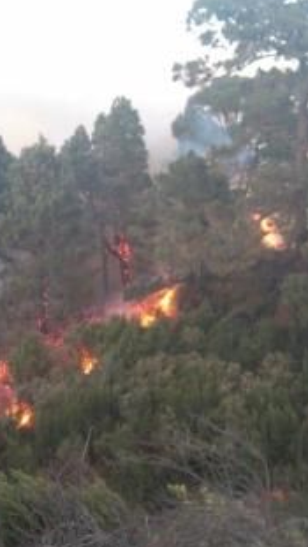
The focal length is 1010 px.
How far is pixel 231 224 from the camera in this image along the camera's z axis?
24577 millimetres

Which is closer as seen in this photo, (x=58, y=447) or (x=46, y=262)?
(x=58, y=447)

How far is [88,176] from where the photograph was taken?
106 feet

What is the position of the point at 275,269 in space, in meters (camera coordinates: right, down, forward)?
(3.02, -0.08, 25.22)

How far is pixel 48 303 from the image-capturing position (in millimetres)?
30335

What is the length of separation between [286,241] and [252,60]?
5.24 meters

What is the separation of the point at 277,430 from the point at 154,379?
278cm

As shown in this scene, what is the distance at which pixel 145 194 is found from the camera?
29.3 m

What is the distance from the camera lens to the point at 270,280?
25230 millimetres

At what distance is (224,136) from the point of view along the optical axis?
93.8ft

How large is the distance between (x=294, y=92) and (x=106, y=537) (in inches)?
827

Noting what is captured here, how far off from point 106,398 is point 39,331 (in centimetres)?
891

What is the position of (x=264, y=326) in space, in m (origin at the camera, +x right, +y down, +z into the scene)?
(2.58, 1.23, 23.55)

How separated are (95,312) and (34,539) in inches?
899

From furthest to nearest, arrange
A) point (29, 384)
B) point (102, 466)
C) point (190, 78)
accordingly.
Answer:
point (190, 78), point (29, 384), point (102, 466)

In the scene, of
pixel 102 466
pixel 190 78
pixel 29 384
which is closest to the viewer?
pixel 102 466

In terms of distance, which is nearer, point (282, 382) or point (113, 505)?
point (113, 505)

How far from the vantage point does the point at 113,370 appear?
21.5 metres

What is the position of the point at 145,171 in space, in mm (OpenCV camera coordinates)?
(-268, -3167, 32287)

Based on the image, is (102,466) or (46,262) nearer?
(102,466)

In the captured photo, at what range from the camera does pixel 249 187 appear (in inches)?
982

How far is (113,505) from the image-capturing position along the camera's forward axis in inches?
305

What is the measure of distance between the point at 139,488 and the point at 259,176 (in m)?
10.9
